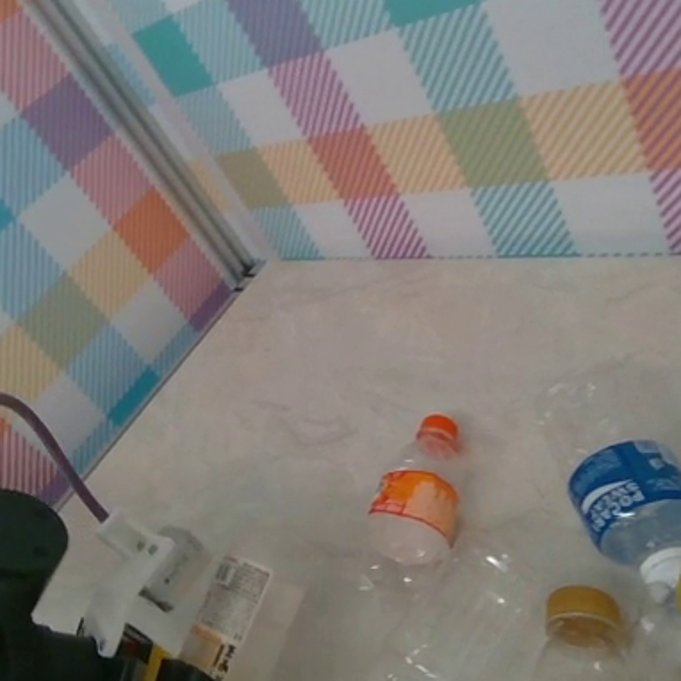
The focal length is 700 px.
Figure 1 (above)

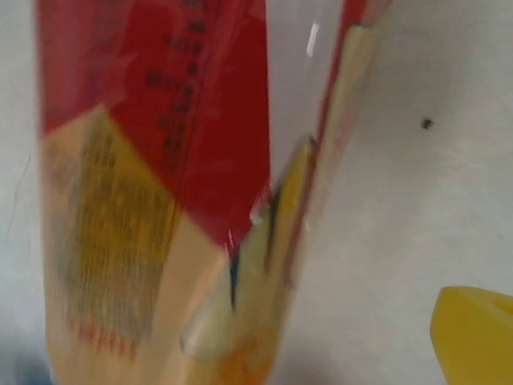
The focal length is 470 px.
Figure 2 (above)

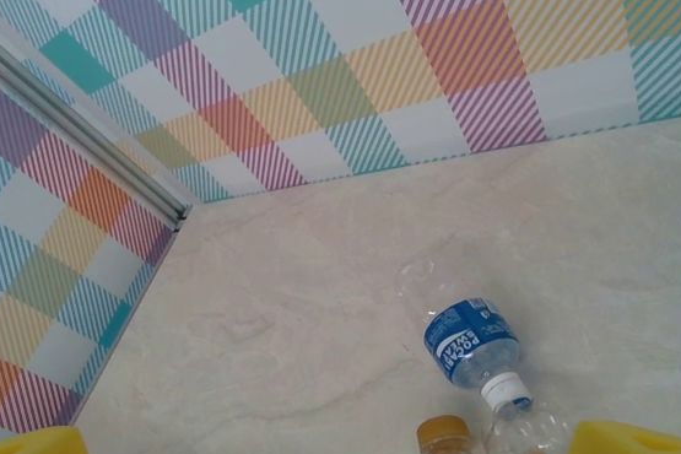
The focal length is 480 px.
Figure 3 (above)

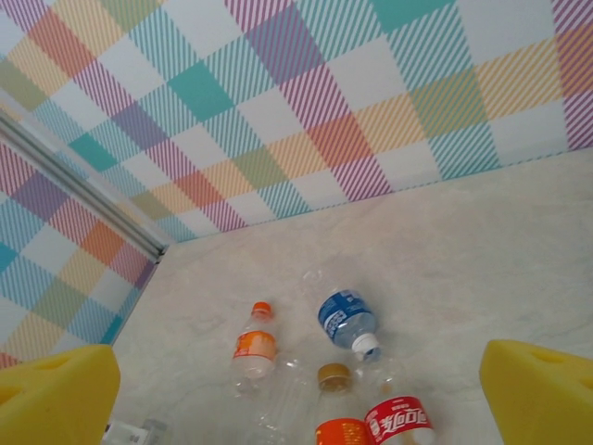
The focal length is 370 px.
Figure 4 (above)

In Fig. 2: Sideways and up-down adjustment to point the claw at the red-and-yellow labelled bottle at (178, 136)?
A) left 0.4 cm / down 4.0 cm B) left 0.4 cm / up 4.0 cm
B
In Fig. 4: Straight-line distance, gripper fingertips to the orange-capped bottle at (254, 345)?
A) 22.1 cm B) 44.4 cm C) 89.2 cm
B
